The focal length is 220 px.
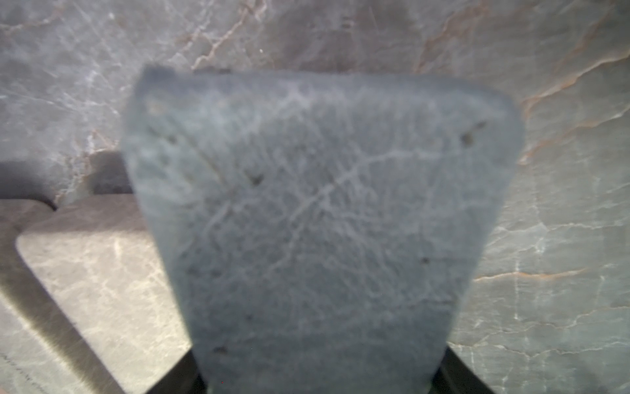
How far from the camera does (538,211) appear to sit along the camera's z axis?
104 millimetres

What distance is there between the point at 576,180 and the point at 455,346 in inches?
4.46

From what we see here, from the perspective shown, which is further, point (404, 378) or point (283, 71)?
point (283, 71)

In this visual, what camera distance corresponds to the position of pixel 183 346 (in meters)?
0.10

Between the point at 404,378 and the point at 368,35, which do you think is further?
the point at 368,35

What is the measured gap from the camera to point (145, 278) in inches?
3.46

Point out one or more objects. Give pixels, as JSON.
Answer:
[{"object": "blue-grey case", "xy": [324, 204]}]

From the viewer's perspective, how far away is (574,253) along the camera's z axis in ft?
0.37

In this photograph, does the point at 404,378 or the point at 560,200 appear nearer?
the point at 404,378

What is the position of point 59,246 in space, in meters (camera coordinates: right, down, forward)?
(-0.099, 0.020, 0.085)

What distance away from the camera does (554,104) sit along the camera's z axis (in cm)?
8.5

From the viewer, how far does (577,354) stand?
5.68 inches

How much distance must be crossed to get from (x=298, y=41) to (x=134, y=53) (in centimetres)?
6.6

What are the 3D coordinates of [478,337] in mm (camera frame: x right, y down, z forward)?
(104, 87, 141)

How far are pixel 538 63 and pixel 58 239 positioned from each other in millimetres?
189

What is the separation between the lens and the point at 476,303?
0.425 feet

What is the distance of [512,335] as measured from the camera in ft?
0.46

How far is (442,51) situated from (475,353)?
17.4 centimetres
